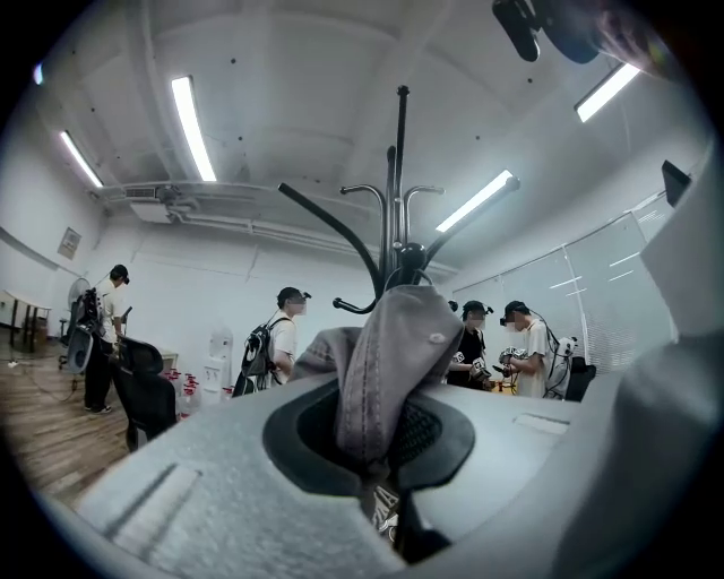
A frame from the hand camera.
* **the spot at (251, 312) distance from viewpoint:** 95 inches
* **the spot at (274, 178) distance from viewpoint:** 102 inches
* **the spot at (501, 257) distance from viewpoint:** 102 inches
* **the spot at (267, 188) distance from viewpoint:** 75 inches
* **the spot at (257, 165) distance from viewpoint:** 90 inches
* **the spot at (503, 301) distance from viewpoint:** 94 inches
